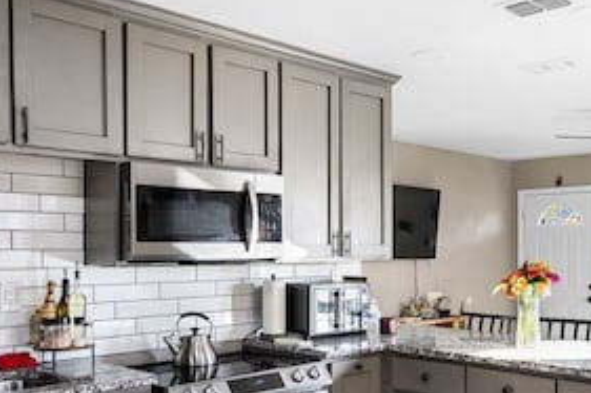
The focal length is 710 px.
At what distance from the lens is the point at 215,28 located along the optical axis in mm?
3489

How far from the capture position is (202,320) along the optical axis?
3.72 metres

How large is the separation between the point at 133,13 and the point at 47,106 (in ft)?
1.85

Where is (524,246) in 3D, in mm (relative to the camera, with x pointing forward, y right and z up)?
(7892, 2655, -581)

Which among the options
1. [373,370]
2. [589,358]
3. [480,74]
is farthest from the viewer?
[480,74]

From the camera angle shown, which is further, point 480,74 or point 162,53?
point 480,74

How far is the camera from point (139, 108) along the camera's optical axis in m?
3.27

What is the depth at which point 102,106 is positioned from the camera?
3.18m

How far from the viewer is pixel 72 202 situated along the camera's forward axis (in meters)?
3.40

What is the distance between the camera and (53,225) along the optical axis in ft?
10.9

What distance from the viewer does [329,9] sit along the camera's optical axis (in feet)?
10.4

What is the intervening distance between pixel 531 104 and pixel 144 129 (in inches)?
113

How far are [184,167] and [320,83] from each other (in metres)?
0.98

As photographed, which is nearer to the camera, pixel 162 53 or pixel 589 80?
pixel 162 53

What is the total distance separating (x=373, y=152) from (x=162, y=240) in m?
1.48

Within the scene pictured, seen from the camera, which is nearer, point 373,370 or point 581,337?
point 373,370

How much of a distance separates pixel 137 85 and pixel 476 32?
1571mm

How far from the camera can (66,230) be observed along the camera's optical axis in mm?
3362

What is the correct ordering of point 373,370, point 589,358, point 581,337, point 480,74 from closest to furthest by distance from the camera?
point 589,358, point 373,370, point 480,74, point 581,337

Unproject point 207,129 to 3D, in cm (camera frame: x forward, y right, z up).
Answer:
(348, -39, 31)

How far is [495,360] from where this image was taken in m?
3.00

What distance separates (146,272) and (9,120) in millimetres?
981

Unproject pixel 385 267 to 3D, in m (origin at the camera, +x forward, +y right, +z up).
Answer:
(6.59, 0.86, -0.68)
